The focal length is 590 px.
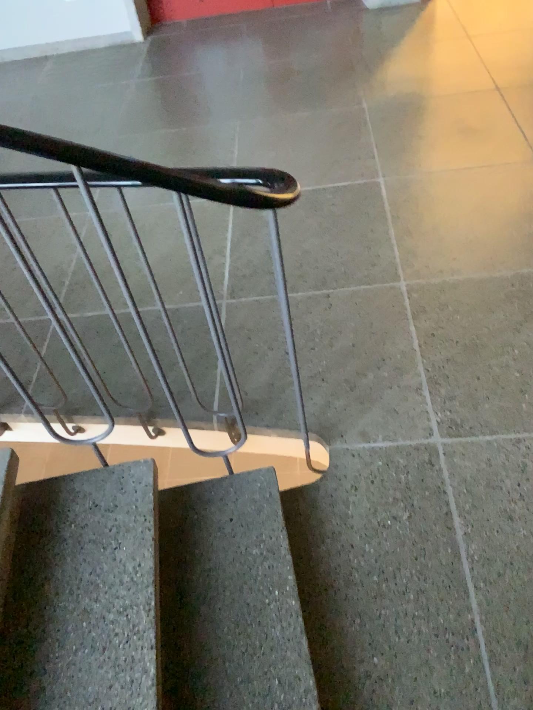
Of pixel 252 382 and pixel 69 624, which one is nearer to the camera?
pixel 69 624

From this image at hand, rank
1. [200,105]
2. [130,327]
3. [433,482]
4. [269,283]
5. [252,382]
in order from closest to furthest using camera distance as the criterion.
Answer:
[433,482]
[252,382]
[130,327]
[269,283]
[200,105]

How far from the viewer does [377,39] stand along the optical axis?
3760 mm

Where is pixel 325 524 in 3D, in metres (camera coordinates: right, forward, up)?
(0.16, 1.61, -0.48)

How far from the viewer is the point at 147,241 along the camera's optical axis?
2531 millimetres

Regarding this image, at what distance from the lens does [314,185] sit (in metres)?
2.74

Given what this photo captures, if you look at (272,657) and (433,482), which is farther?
(433,482)

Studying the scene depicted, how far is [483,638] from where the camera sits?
4.48 ft

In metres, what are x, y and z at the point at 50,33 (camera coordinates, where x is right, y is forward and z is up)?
(-1.51, 4.14, 2.21)

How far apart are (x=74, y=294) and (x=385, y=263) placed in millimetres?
1217

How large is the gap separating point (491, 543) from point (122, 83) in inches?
139

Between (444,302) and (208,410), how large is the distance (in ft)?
3.04

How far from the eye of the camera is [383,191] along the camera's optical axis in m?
2.62

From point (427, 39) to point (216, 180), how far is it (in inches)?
130

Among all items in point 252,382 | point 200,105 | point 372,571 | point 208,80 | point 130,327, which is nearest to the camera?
point 372,571

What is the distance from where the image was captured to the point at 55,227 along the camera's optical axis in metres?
2.62

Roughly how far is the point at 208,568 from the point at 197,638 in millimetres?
157

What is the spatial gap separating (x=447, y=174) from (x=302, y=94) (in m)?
1.17

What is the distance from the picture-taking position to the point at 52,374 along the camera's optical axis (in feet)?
6.86

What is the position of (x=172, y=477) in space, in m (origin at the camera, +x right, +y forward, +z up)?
(-0.31, 1.94, -0.43)

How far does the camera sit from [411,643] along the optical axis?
4.52ft

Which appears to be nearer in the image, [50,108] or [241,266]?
[241,266]

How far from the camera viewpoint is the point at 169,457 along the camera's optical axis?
1988 millimetres
